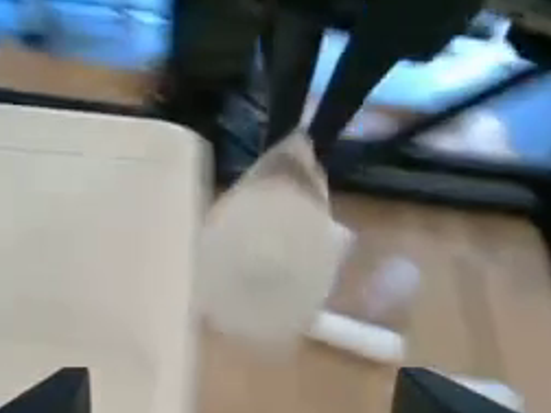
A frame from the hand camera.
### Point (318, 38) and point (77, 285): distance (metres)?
0.293 metres or so.

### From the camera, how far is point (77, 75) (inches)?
The camera is 32.8 inches from point (77, 75).

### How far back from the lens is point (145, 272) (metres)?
Roughly 0.476 metres.

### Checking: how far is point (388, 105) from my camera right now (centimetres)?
Estimated at 85.9 centimetres.

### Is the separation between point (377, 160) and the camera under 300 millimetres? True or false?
False.

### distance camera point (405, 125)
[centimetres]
The camera is 71.9 centimetres from point (405, 125).

